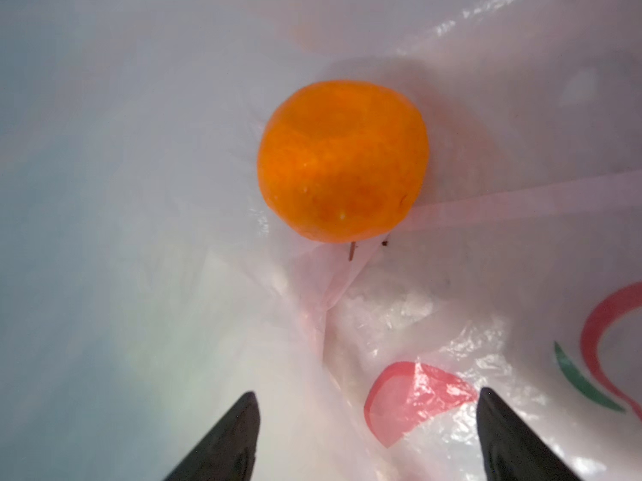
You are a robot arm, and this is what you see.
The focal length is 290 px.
In the wrist-mounted camera's frame, is an up or a down shift needed to point at the plastic bag located at <523, 147>?
Answer: up
What lateral correction lines the TCP up with the plastic bag located at <523, 147>? A rough figure will do. Write numbers in words.
Answer: six centimetres right
What is the depth value of the plastic bag located at <523, 147>? A rough figure will do. Write numbers in words.
Answer: ten centimetres
